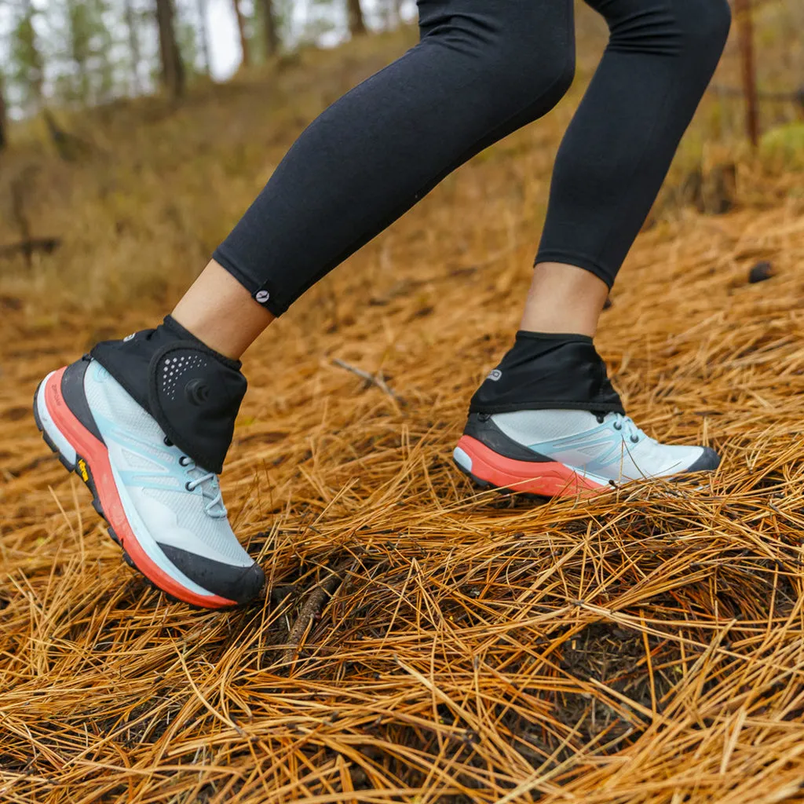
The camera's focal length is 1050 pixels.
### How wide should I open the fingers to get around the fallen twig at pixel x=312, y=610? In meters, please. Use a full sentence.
The fallen twig at pixel x=312, y=610 has a width of 0.016 meters.

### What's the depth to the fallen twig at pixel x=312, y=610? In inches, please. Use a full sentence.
Along the camera's viewing axis, the fallen twig at pixel x=312, y=610 is 37.4 inches out.

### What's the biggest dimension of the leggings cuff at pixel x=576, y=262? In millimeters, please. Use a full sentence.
The actual length of the leggings cuff at pixel x=576, y=262 is close to 83 millimeters.

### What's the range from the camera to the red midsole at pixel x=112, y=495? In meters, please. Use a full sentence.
In camera coordinates, the red midsole at pixel x=112, y=495 has a depth of 0.968 meters.

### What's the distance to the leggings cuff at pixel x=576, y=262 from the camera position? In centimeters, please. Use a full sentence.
The z-distance from the camera to the leggings cuff at pixel x=576, y=262 is 108.2 centimeters.

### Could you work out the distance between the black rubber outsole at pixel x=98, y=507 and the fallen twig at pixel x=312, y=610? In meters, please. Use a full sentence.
As the crow flies, the black rubber outsole at pixel x=98, y=507 to the fallen twig at pixel x=312, y=610 is 0.221 meters.

